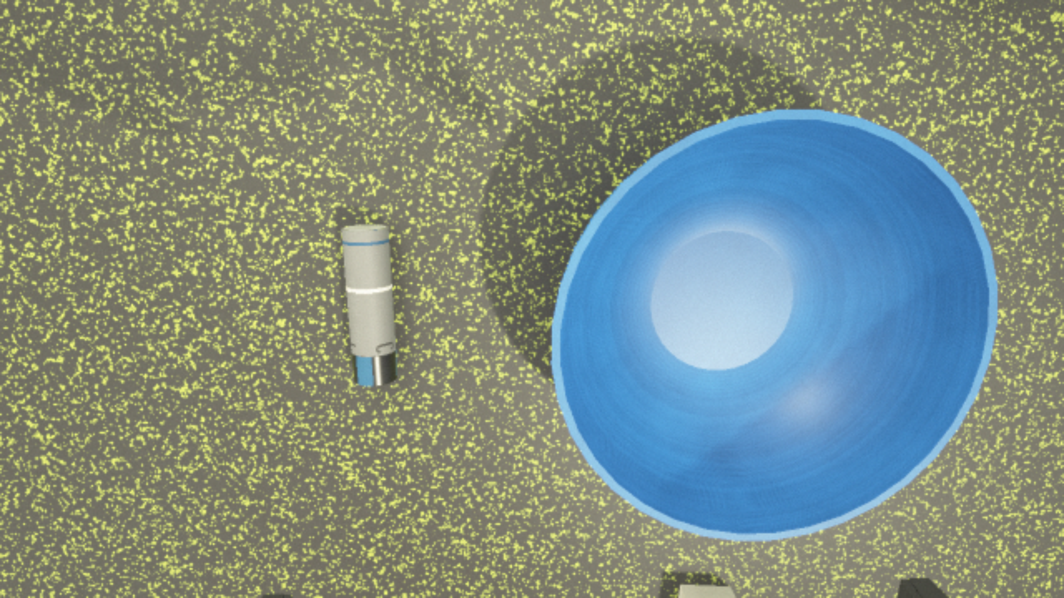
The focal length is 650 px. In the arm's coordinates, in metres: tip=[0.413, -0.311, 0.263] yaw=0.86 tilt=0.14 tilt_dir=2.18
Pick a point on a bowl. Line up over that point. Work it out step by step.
Bowl: at (773, 324)
Going straight down, the gripper lands at: (540, 318)
Gap right in the image ≈ 0.101 m
Gap up in the image ≈ -0.005 m
Image right, in the arm's axes = (cos(yaw), sin(yaw)) = (cos(0.86), sin(0.86)) = (0.652, 0.758)
Image up, in the arm's axes = (-sin(yaw), cos(yaw)) = (-0.758, 0.652)
Move = gap right × image right + gap up × image up = 0.101 × (0.652, 0.758) + (-0.005) × (-0.758, 0.652) = (0.070, 0.073) m
Goal = tip + move = (0.413, -0.311) + (0.070, 0.073) = (0.483, -0.238) m
Distance to move = √(0.070² + 0.073²) = 0.101 m
Lined up to begin with (within 0.02 m)? 0.101 ≥ 0.02, so no
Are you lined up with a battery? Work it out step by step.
Battery: at (369, 304)
Going straight down, the gripper lands at: (540, 318)
Gap right in the image ≈ -0.070 m
Gap up in the image ≈ 0.014 m
Image right, in the arm's axes = (cos(yaw), sin(yaw)) = (cos(0.86), sin(0.86)) = (0.652, 0.758)
Image up, in the arm's axes = (-sin(yaw), cos(yaw)) = (-0.758, 0.652)
Move = gap right × image right + gap up × image up = -0.070 × (0.652, 0.758) + 0.014 × (-0.758, 0.652) = (-0.056, -0.044) m
Goal = tip + move = (0.413, -0.311) + (-0.056, -0.044) = (0.357, -0.355) m
Distance to move = √((-0.056)² + (-0.044)²) = 0.071 m
Lined up (within 0.02 m)? 0.071 ≥ 0.02, so no
